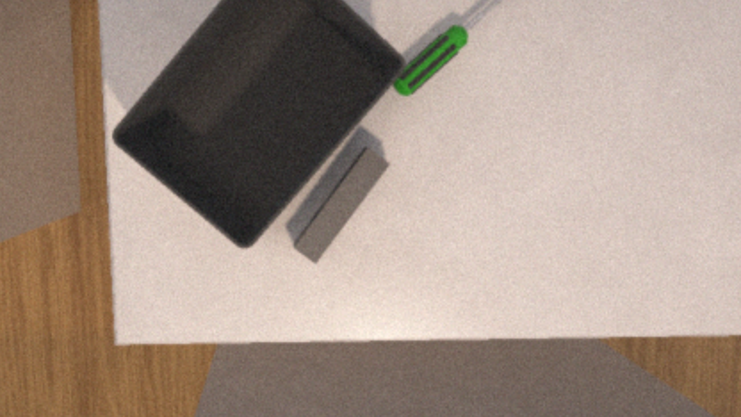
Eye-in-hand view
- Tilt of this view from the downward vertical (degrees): 9
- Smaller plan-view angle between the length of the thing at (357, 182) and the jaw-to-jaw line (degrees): 52
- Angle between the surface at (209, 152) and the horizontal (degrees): 0
